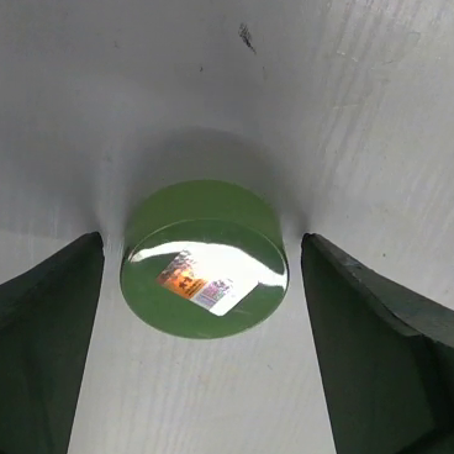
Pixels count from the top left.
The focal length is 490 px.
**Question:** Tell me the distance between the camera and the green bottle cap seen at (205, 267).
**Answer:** about 5.4 inches

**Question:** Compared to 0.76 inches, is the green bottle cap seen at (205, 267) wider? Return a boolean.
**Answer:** true

